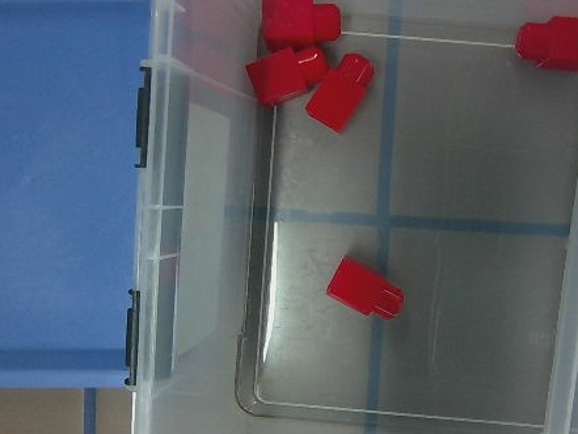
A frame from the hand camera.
- What's the z-distance of point (112, 188) from the camera, in centimeters? Format: JSON
- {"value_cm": 50.6}
- What's the distance from my viewpoint to the single block seen at (365, 290), in centimeters? Format: JSON
- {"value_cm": 45.2}
- ok so point (303, 411) and point (195, 143), which one is further away from the camera in this shot
Format: JSON
- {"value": "point (303, 411)"}
